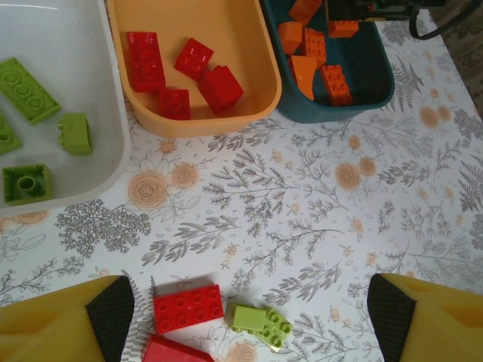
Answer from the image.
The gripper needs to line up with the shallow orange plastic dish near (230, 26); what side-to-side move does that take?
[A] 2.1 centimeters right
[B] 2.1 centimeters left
[B] 2.1 centimeters left
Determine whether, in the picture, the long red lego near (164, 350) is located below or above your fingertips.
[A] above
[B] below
[B] below
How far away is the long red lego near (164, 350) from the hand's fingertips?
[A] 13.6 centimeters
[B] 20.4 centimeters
[B] 20.4 centimeters
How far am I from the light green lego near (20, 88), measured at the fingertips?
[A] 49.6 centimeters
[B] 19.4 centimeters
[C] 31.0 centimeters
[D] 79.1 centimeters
[C] 31.0 centimeters
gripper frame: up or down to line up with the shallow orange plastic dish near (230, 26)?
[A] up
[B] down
[A] up
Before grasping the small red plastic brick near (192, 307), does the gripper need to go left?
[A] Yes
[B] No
[A] Yes
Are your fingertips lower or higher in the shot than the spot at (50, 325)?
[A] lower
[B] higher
[B] higher
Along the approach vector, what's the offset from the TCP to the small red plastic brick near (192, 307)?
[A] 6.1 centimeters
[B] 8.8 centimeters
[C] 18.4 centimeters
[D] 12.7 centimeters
[D] 12.7 centimeters
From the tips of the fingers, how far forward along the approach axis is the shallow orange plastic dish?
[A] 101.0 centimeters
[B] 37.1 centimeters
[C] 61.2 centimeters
[B] 37.1 centimeters
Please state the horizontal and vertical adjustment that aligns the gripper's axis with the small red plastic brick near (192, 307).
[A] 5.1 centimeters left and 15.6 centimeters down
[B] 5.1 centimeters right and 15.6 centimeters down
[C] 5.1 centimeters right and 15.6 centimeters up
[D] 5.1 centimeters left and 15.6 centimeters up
[A] 5.1 centimeters left and 15.6 centimeters down
